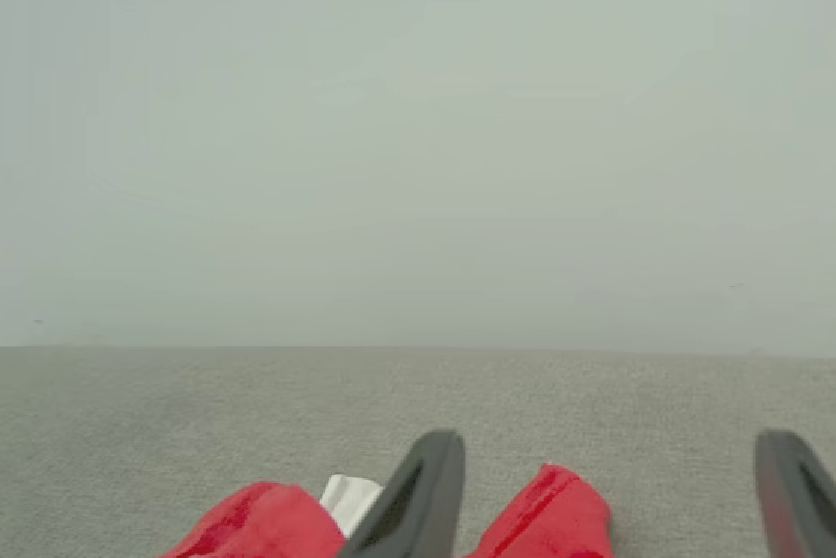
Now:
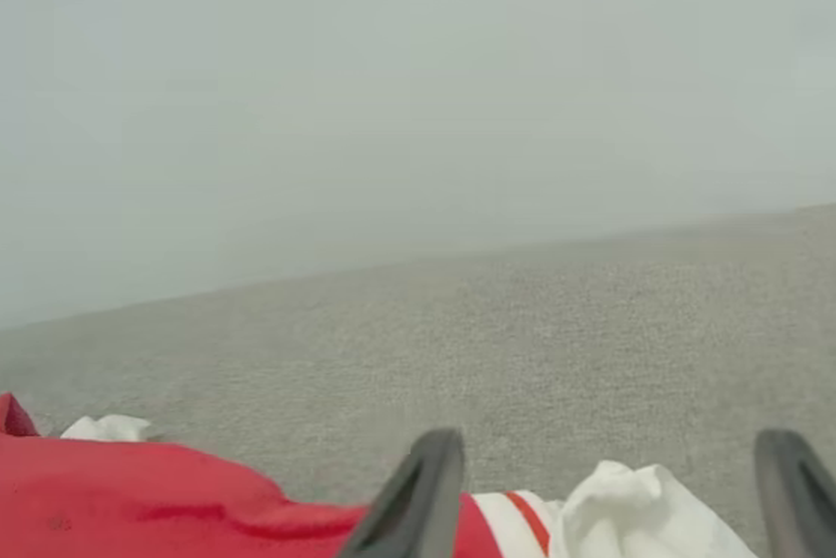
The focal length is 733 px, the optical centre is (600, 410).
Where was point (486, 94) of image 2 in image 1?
[625, 202]
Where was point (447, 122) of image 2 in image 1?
[584, 221]
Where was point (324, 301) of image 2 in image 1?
[462, 383]
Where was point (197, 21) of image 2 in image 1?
[378, 101]
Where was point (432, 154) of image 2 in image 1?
[564, 246]
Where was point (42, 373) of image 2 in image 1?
[202, 410]
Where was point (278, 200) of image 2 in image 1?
[415, 265]
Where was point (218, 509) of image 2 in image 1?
out of view
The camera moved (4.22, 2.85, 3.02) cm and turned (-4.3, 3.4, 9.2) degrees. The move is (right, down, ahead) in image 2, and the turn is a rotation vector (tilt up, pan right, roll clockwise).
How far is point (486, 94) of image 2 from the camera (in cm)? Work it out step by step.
In image 1: (625, 202)
Lens distortion: small
Without the rotation = (625, 202) rotated by (4.3, -3.4, -9.2) degrees = (543, 143)
Parallax in x = 543 − 486 = 57 px
Pixels from centre = 543 − 600 = -57 px
Depth = (focal length × move right − pixels from centre × move ahead) ÷ parallax = (733 × 4.22 − (-57) × 3.02) ÷ 57 = (3093.26 − (-172.14)) ÷ 57 = 3265.4 ÷ 57 = 57.3 cm
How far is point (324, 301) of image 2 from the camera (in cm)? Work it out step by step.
In image 1: (462, 383)
Lens distortion: small
Without the rotation = (462, 383) rotated by (4.3, -3.4, -9.2) degrees = (409, 354)
Parallax in x = 409 − 324 = 85 px
Pixels from centre = 409 − 600 = -191 px
Depth = (focal length × move right − pixels from centre × move ahead) ÷ parallax = (733 × 4.22 − (-191) × 3.02) ÷ 85 = (3093.26 − (-576.82)) ÷ 85 = 3670.08 ÷ 85 = 43.2 cm
